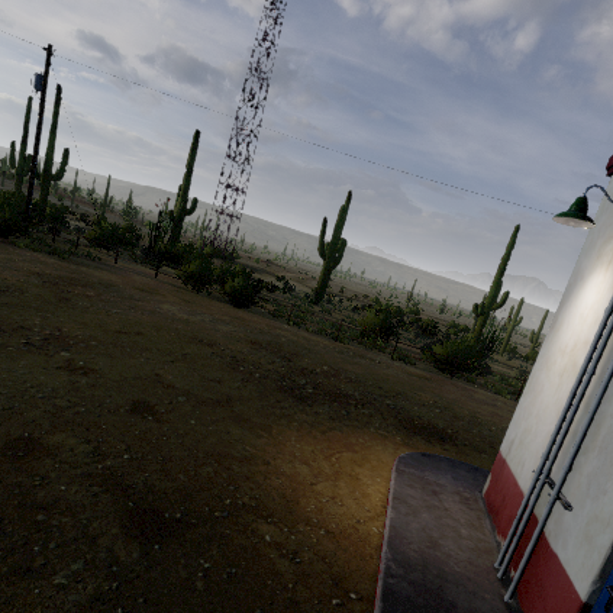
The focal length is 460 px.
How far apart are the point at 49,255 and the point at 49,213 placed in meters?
17.6

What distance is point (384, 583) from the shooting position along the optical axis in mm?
4120

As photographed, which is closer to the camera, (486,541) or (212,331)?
(486,541)

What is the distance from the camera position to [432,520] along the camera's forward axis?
5645 mm

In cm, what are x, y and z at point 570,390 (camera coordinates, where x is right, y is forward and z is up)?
(292, 517, -96)

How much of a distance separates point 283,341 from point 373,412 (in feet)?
20.2

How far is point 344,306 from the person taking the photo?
52.4m

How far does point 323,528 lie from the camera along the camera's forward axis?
4864 millimetres

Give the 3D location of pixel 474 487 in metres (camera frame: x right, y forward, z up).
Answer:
(2.67, 7.17, -2.91)

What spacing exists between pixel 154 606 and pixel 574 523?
3593 millimetres

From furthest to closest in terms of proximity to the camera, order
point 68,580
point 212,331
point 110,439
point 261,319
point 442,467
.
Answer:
1. point 261,319
2. point 212,331
3. point 442,467
4. point 110,439
5. point 68,580

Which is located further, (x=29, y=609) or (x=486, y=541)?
(x=486, y=541)

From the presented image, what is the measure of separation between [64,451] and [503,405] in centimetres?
1505

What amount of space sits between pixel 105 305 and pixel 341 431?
8.38 m

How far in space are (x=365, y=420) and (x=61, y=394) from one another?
555 cm

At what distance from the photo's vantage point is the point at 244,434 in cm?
666

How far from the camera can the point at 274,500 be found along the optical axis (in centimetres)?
511

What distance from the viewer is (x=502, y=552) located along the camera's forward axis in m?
4.96

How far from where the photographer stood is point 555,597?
3762mm

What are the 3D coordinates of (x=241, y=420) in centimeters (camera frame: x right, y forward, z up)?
(-105, 720, -186)

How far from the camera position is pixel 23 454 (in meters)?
4.60

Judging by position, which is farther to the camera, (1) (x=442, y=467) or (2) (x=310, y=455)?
(1) (x=442, y=467)

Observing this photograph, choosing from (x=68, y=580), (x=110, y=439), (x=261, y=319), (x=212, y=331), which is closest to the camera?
(x=68, y=580)
